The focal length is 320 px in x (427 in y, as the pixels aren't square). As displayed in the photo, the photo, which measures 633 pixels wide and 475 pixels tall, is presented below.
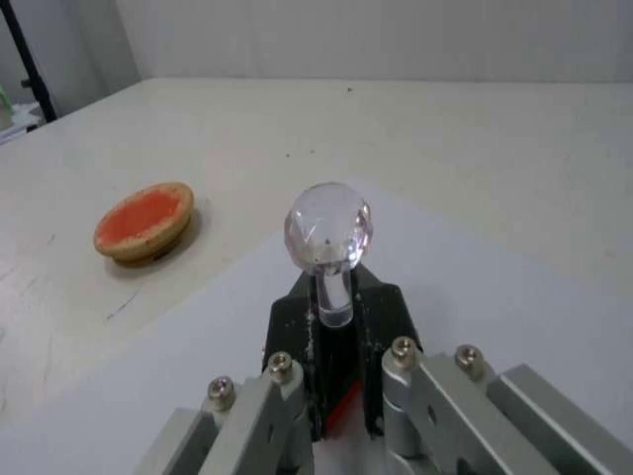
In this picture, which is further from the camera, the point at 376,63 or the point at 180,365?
the point at 376,63

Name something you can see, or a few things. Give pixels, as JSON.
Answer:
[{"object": "faceted knob", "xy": [328, 227]}]

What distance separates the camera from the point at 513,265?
16.7 cm

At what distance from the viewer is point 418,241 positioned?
19.1cm

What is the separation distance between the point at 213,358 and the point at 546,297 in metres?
0.16

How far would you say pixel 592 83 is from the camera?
0.29m

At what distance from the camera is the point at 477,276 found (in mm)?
167

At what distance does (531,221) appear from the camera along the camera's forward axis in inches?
7.33

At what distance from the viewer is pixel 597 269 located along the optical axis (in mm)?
158

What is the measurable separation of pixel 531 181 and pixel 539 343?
0.347 ft

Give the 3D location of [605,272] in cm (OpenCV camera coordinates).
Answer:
(14.2, 1.2, 15.6)

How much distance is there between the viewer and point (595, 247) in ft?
0.55

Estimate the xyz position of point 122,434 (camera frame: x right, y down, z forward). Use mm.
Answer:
(-86, 65, 140)

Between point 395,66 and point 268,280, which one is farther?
point 395,66

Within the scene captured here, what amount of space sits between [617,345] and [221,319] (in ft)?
0.60

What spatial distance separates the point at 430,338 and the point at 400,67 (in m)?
0.29

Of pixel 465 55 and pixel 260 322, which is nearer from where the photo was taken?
pixel 260 322

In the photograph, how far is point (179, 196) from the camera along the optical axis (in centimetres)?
24.8
